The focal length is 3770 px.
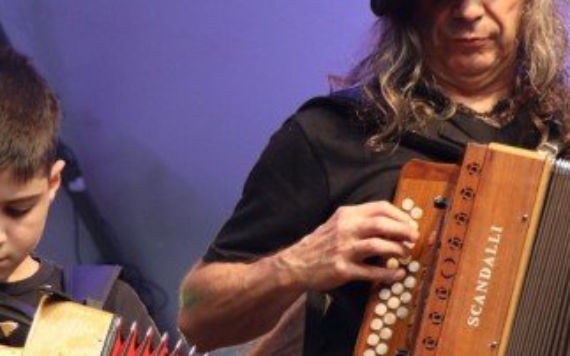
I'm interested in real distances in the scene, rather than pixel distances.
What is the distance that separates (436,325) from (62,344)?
589 millimetres

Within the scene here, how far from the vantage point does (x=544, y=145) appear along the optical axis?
6206mm

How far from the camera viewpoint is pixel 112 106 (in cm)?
1313

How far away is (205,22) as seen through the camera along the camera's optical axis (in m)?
13.1

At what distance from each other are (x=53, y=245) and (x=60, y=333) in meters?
7.88

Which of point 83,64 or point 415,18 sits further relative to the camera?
point 83,64

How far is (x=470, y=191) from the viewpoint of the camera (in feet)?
19.2

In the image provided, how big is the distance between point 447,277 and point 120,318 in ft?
1.64

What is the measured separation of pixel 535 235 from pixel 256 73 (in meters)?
7.33

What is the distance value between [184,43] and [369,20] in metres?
0.66

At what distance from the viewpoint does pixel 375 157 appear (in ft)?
20.3

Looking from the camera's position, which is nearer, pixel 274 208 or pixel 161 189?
pixel 274 208

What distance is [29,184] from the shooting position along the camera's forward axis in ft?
20.3

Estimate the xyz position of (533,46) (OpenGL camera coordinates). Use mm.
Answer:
(418, 221, -6348)

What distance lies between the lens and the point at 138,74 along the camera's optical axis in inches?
518

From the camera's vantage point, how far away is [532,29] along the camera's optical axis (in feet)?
21.0

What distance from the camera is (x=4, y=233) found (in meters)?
6.09

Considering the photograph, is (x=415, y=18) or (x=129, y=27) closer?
(x=415, y=18)

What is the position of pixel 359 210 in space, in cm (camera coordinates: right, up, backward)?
(11, -5, -571)

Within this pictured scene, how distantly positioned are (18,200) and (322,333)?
21.8 inches

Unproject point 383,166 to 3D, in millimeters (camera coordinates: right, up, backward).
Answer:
(161, 19, -6159)
